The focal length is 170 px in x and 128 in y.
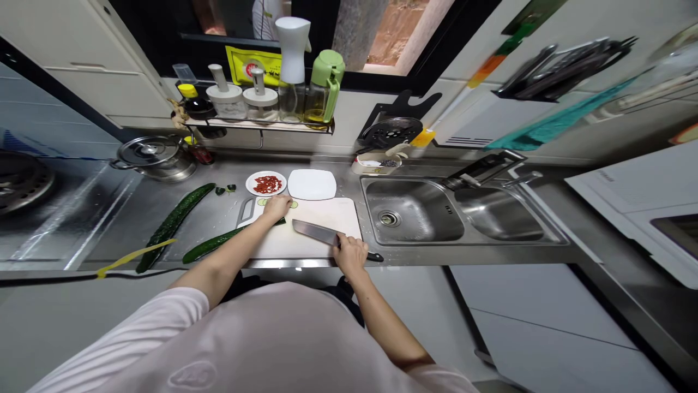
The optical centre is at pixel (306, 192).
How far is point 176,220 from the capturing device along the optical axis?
52.5cm

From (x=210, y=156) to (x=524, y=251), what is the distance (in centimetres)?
127.9

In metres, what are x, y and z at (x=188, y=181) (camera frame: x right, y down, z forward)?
(-0.463, -0.058, 0.677)

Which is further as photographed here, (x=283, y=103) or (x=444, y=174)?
(x=444, y=174)

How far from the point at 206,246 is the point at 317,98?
57.2cm

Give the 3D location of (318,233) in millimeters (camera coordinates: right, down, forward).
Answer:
(37, 163, 529)

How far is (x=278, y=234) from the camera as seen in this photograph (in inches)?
20.98

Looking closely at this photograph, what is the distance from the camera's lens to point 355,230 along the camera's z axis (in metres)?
0.564

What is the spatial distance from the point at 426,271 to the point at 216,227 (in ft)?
5.057

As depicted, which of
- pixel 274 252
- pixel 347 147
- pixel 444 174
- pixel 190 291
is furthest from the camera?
pixel 444 174

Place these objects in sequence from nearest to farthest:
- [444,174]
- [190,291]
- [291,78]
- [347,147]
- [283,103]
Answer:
1. [190,291]
2. [291,78]
3. [283,103]
4. [347,147]
5. [444,174]

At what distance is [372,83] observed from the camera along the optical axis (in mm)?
553

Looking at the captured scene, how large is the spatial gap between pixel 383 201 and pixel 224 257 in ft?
2.555

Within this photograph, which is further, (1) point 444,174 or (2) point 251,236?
(1) point 444,174

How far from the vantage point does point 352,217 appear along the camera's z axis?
23.23 inches

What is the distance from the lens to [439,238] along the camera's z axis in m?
0.762

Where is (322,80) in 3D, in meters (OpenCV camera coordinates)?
(0.031, -0.299, 0.348)

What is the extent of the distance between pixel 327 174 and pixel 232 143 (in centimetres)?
41.3

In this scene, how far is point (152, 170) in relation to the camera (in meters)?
0.569

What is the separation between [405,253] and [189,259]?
0.632 metres

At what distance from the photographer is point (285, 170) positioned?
2.407ft

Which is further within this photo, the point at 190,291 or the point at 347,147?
the point at 347,147

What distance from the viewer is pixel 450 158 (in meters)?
0.776
